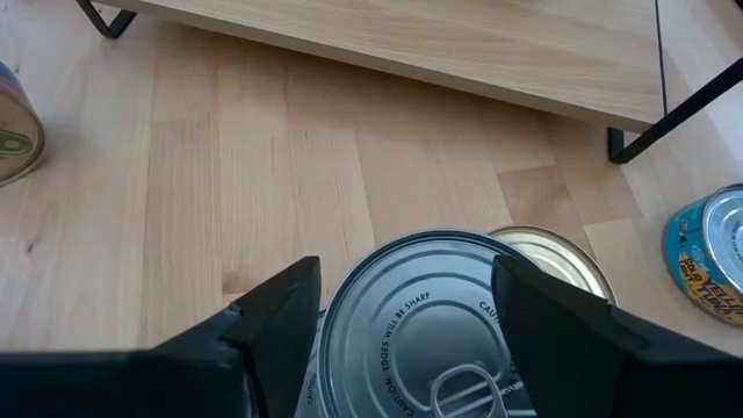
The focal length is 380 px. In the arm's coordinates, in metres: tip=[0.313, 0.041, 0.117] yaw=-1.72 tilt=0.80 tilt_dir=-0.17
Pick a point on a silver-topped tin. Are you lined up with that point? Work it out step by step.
Silver-topped tin: at (432, 337)
Where the gripper would land if it went straight down: (397, 294)
Offset right in the image ≈ 0.011 m
Offset up in the image ≈ -0.014 m
Image right, in the arm's axes = (cos(yaw), sin(yaw)) = (cos(-1.72), sin(-1.72)) = (-0.149, -0.989)
Image up, in the arm's axes = (-sin(yaw), cos(yaw)) = (0.989, -0.149)
Move = offset right * image right + offset up * image up = 0.011 * (-0.149, -0.989) + (-0.014) * (0.989, -0.149) = (-0.015, -0.009) m
New position = tip + move = (0.313, 0.041) + (-0.015, -0.009) = (0.298, 0.032) m
Distance to move = sqrt((-0.015)^2 + (-0.009)^2) = 0.017 m
Lined up (within 0.02 m)? 0.017 < 0.02, so yes
